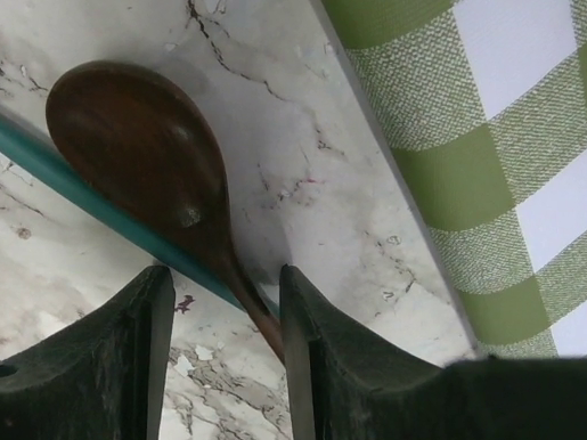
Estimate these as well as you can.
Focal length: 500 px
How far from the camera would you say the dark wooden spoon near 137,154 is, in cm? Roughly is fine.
Around 11 cm.

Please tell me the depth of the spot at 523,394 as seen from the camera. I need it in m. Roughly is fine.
Around 0.03 m.

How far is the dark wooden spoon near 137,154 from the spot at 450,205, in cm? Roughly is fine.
Around 7 cm.

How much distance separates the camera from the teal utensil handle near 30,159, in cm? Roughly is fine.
Around 12 cm.

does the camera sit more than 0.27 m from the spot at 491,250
No.

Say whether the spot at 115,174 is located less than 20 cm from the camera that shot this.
Yes.

